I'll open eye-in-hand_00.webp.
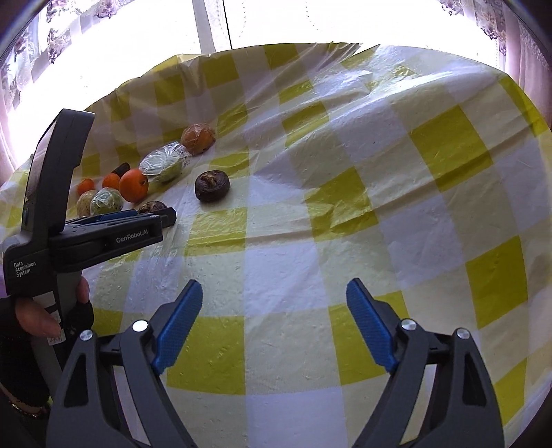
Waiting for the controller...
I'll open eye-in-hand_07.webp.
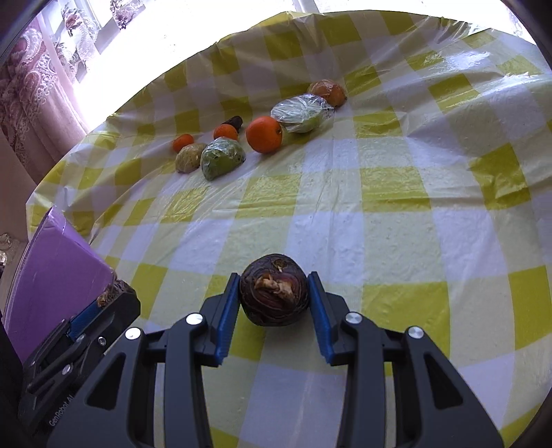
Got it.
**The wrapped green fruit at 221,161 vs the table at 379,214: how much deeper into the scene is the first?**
Just about 96 millimetres.

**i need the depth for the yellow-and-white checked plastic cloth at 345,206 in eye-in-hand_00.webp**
Estimated at 177 millimetres.

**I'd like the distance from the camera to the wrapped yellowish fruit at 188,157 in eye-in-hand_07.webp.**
288 millimetres from the camera.

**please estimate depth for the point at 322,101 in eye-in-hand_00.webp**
Somewhere near 214 millimetres.

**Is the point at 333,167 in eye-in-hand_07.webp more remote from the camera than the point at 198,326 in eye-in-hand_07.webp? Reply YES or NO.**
YES

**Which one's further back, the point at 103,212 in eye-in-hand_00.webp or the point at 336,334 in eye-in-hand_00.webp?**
The point at 103,212 in eye-in-hand_00.webp is deeper.

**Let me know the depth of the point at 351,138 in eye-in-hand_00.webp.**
The depth is 170 millimetres.

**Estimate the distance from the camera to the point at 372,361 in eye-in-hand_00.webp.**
104 millimetres from the camera.

